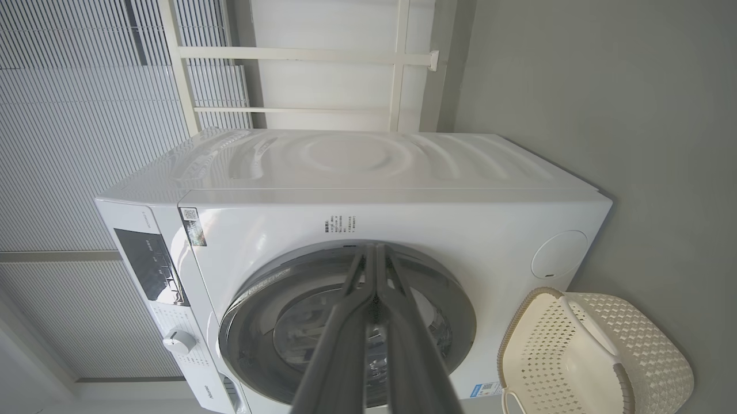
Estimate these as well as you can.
- camera to point [178, 303] distance pls
- roughly 19.8 in
- Could you check which is nearer to the camera, point [631, 368] or point [500, 269]?
- point [631, 368]
- Judging from the image, how far is point [631, 368] from point [178, 303]?
- roughly 27.3 in
- Compare the depth of point [249, 259] and point [113, 108]; which is closer to the camera?
- point [249, 259]
